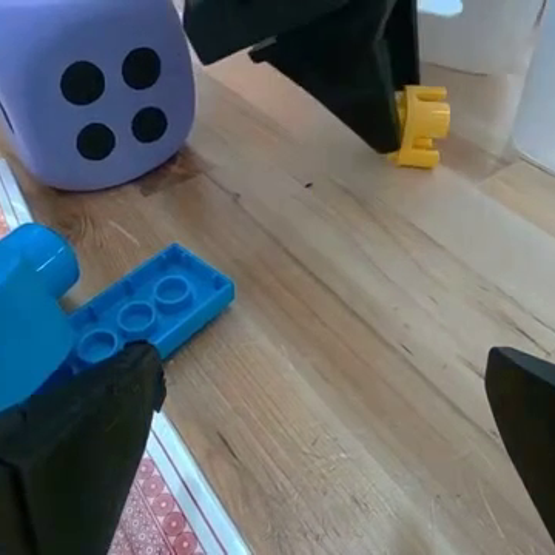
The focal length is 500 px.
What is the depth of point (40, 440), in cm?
6.5
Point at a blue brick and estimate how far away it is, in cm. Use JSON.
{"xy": [16, 322], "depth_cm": 13.4}
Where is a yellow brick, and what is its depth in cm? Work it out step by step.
Location: (420, 125)
Opposite edges: (416, 167), (426, 87)
Span in the image = sqrt((426 - 416)**2 + (167 - 87)**2) = 81 px
Physical span ~ 3.7 cm
Depth = focal length * physical span / span in the image = 500 * 3.7 / 81 = 22.8 cm
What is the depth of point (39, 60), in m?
0.183
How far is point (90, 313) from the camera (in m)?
0.171
